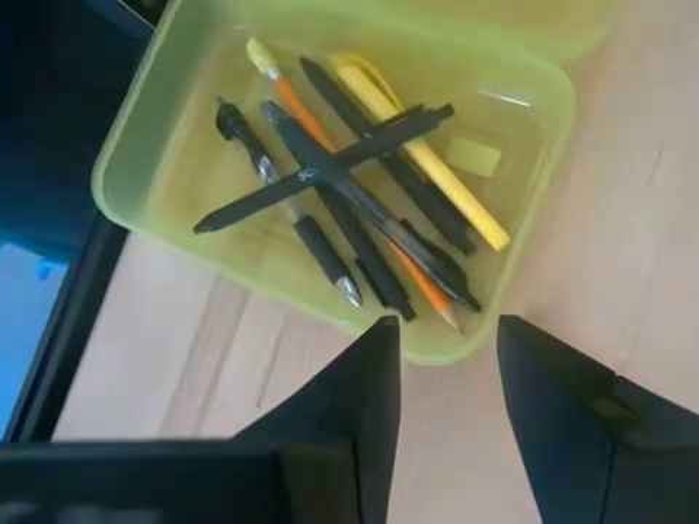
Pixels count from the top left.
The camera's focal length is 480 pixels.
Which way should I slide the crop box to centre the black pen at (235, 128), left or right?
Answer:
left
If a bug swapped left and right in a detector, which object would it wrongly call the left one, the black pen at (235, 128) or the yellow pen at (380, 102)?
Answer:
the yellow pen
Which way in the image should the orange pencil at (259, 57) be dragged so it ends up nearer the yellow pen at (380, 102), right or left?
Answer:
right
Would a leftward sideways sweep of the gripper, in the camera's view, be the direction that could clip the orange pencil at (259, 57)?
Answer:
yes
